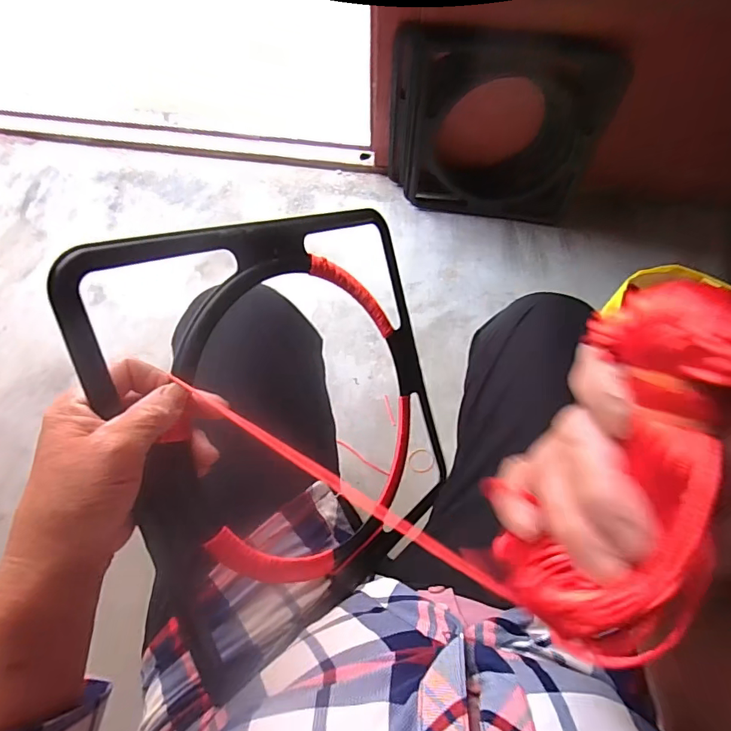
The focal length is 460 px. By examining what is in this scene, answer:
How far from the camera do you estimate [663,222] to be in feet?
2.914

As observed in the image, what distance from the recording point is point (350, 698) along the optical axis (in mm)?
261

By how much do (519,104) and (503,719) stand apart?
0.856 meters

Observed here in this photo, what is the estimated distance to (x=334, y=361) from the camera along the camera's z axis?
2.835ft

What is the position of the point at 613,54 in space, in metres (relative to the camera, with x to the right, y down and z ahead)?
(0.378, -0.475, 0.704)

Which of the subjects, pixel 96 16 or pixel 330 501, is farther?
pixel 96 16

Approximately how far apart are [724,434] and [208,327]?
0.942 feet

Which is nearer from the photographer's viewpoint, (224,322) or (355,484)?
(224,322)

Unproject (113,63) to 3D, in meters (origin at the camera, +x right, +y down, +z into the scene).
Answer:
(-0.727, -0.870, 1.332)

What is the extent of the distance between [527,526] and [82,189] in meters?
1.161

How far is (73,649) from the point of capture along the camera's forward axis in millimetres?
255

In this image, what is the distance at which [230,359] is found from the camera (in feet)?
2.415

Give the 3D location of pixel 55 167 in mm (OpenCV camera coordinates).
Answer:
(-690, -440, 1027)

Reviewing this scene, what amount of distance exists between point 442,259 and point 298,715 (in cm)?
83.0

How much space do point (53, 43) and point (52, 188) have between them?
2.306ft

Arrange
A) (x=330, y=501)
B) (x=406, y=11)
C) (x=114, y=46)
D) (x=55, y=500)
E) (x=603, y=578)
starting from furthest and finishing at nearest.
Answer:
(x=114, y=46), (x=406, y=11), (x=330, y=501), (x=55, y=500), (x=603, y=578)

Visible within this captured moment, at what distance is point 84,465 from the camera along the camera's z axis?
0.235m

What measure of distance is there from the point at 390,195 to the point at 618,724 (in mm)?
935

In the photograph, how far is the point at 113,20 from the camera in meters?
1.476

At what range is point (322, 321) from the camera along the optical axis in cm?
89.3

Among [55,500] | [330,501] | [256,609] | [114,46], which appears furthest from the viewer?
[114,46]

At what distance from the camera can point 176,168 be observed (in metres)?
1.026
